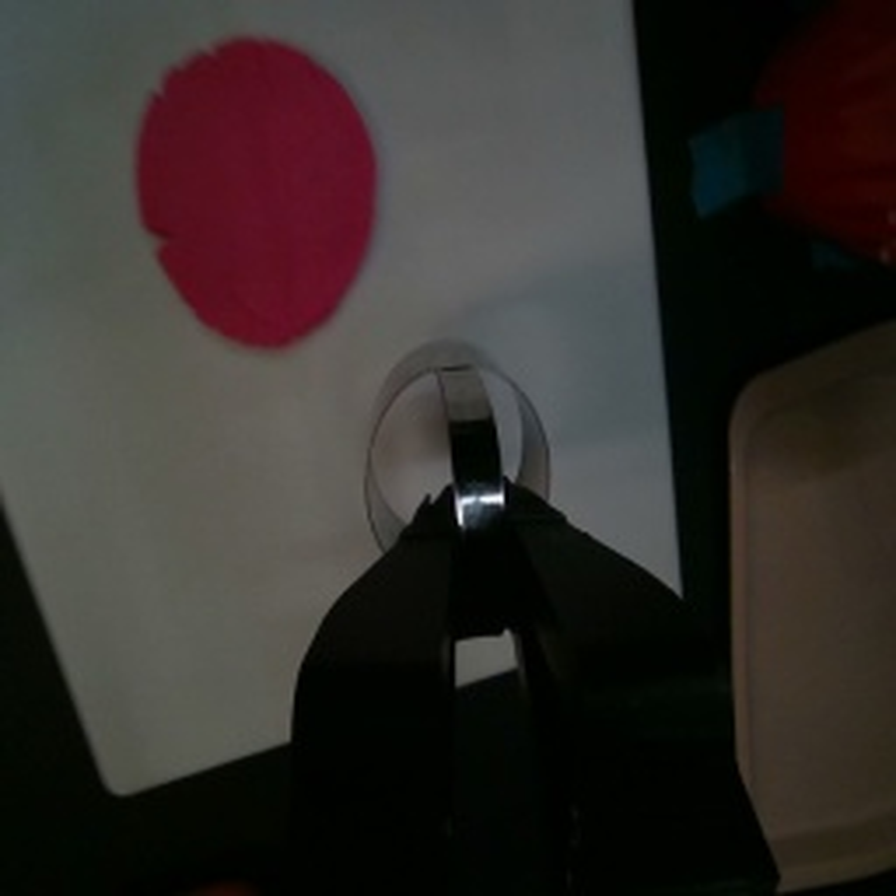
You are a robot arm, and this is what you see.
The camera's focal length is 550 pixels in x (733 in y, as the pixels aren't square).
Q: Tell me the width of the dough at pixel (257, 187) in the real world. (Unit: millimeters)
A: 78
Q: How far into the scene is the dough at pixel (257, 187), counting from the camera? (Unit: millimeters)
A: 185
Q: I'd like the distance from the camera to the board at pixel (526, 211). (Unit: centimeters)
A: 19.8
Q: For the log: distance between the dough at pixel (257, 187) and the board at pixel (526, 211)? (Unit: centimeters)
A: 9.4
